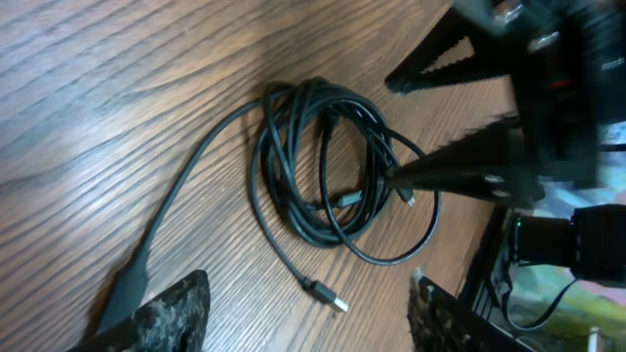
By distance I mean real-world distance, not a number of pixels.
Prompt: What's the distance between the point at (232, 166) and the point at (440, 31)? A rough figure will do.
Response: 0.15 m

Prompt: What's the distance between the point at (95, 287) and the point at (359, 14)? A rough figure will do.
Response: 0.26 m

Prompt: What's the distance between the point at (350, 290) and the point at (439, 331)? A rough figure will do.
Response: 0.19 m

